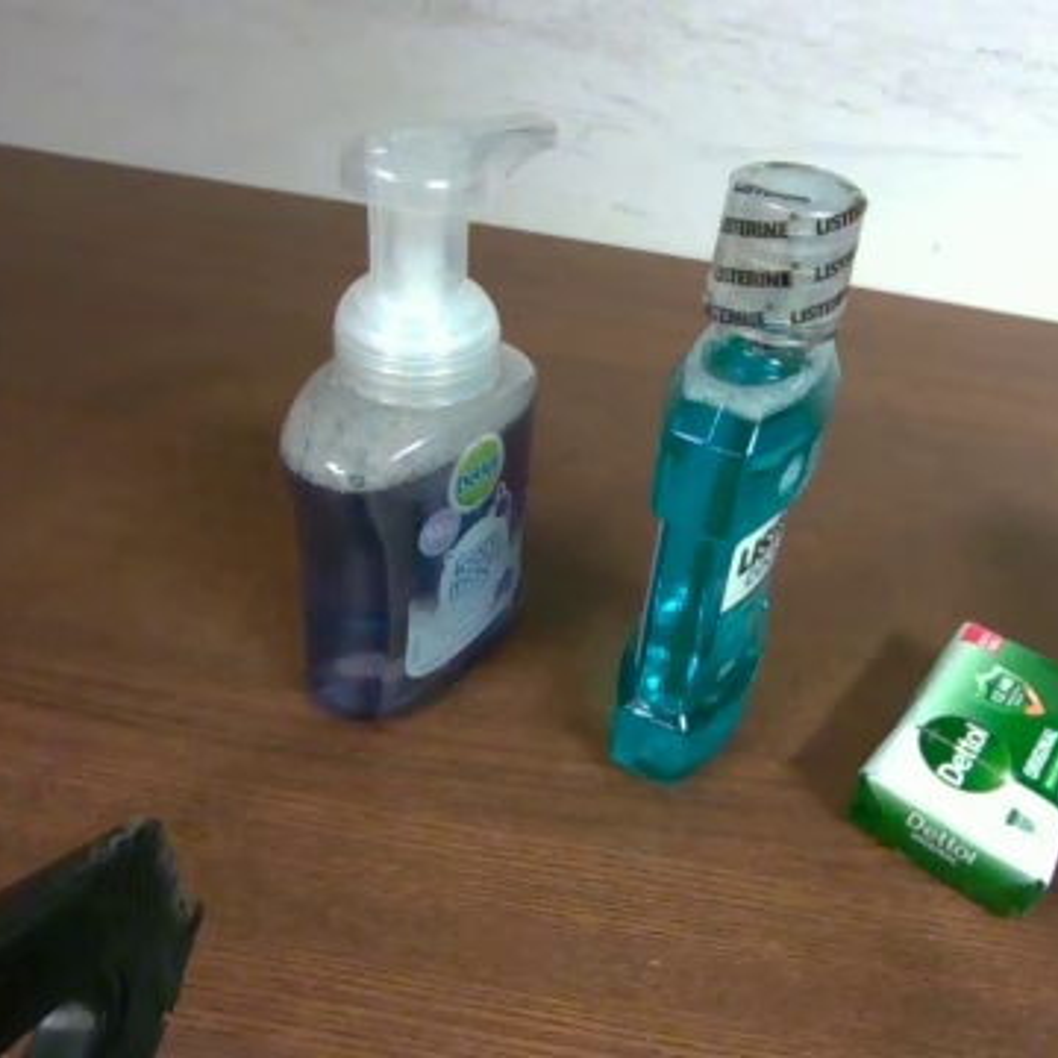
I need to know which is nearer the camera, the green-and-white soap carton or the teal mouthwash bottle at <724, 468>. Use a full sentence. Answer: Comparing the green-and-white soap carton with the teal mouthwash bottle at <724, 468>, the nearer to the camera is the teal mouthwash bottle.
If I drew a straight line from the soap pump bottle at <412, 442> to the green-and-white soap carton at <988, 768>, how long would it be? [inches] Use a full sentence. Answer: Measured point to point, the soap pump bottle at <412, 442> and the green-and-white soap carton are 7.3 inches apart.
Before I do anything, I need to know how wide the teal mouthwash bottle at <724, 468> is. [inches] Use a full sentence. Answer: The teal mouthwash bottle at <724, 468> measures 1.4 inches across.
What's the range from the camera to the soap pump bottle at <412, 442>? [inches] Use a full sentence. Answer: The camera sees the soap pump bottle at <412, 442> at a depth of 9.3 inches.
